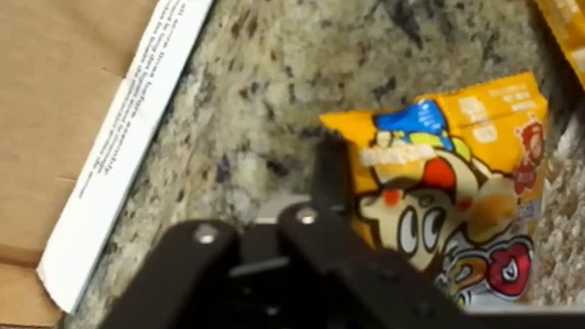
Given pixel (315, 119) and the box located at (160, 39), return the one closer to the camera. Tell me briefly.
Pixel (315, 119), it seems.
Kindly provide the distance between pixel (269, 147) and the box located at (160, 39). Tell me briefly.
Estimated: 9 cm.
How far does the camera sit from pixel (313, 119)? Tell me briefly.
About 17 cm.
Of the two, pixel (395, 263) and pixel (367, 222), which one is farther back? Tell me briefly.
pixel (367, 222)
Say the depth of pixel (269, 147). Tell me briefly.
Roughly 16 cm.
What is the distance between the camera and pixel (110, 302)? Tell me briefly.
Looks like 22 cm.
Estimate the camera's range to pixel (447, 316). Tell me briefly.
Somewhere near 9 cm.
